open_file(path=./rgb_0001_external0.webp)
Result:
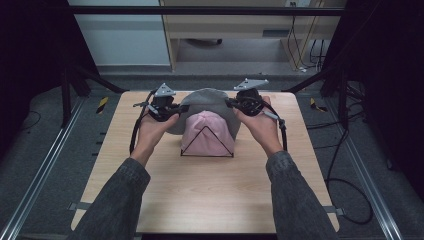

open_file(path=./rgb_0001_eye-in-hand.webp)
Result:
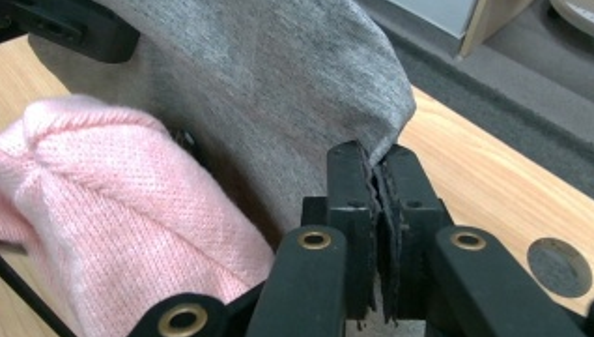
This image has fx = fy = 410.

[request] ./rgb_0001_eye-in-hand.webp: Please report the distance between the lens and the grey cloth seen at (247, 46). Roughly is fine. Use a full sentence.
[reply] The range from the camera to the grey cloth seen at (247, 46) is 12 cm.
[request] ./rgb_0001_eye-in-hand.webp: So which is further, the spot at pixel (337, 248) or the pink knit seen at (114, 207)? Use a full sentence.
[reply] Given the spot at pixel (337, 248) and the pink knit seen at (114, 207), the farther one from the lens is the pink knit seen at (114, 207).
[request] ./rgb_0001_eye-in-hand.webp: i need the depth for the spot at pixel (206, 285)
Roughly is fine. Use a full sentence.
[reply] Judging by eye, the spot at pixel (206, 285) is 13 cm from the camera.
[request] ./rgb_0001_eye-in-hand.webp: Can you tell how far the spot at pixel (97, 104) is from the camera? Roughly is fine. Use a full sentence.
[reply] The camera sees the spot at pixel (97, 104) at a depth of 13 cm.
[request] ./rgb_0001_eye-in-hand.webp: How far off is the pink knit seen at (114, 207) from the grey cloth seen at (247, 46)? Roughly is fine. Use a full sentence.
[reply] The real-world distance between the grey cloth seen at (247, 46) and the pink knit seen at (114, 207) is approximately 6 cm.
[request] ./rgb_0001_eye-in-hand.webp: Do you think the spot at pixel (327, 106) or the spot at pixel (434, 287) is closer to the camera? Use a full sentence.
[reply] In the depth comparison of the spot at pixel (327, 106) and the spot at pixel (434, 287), the closer one is the spot at pixel (434, 287).
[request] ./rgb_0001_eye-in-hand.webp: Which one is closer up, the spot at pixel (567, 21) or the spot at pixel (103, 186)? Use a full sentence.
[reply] Between the spot at pixel (567, 21) and the spot at pixel (103, 186), the one that comes first in depth is the spot at pixel (103, 186).
